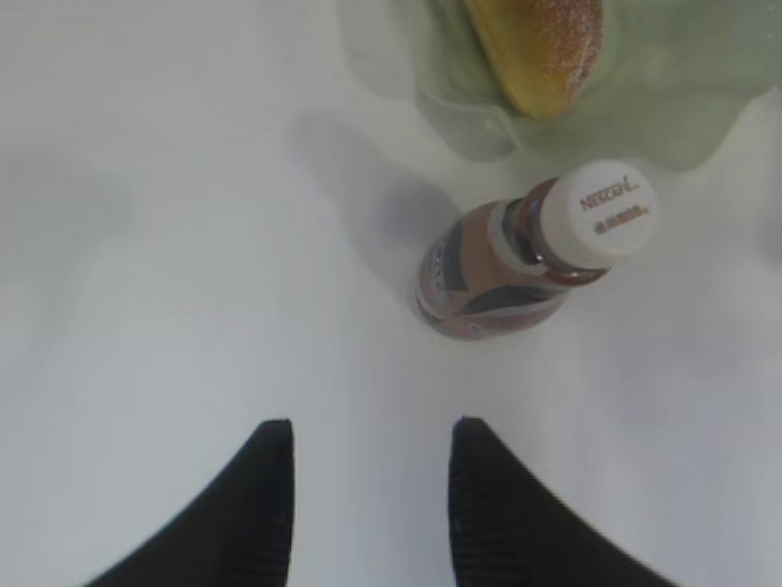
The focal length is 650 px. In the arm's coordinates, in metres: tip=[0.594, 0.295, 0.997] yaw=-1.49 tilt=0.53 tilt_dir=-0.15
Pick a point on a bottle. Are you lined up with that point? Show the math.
Bottle: at (532, 257)
Going straight down, the gripper lands at: (308, 416)
Gap right in the picture ≈ 0.068 m
Gap up in the picture ≈ 0.060 m
Picture right, in the arm's axes = (cos(yaw), sin(yaw)) = (cos(-1.49), sin(-1.49)) = (0.081, -0.997)
Picture up, in the arm's axes = (-sin(yaw), cos(yaw)) = (0.997, 0.081)
Move = gap right × picture right + gap up × picture up = 0.068 × (0.081, -0.997) + 0.060 × (0.997, 0.081) = (0.065, -0.063) m
Target = tip + move = (0.594, 0.295) + (0.065, -0.063) = (0.659, 0.232) m
Length of the move = √(0.065² + (-0.063)²) = 0.091 m
Lined up (within 0.02 m)? 0.091 ≥ 0.02, so no
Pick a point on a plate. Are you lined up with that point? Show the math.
Plate: at (677, 92)
Going straight down, the gripper lands at: (308, 416)
Gap right in the picture ≈ 0.203 m
Gap up in the picture ≈ 0.183 m
Picture right, in the arm's axes = (cos(yaw), sin(yaw)) = (cos(-1.49), sin(-1.49)) = (0.081, -0.997)
Picture up, in the arm's axes = (-sin(yaw), cos(yaw)) = (0.997, 0.081)
Move = gap right × picture right + gap up × picture up = 0.203 × (0.081, -0.997) + 0.183 × (0.997, 0.081) = (0.199, -0.188) m
Target = tip + move = (0.594, 0.295) + (0.199, -0.188) = (0.793, 0.107) m
Length of the move = √(0.199² + (-0.188)²) = 0.274 m
Lined up (within 0.02 m)? 0.274 ≥ 0.02, so no
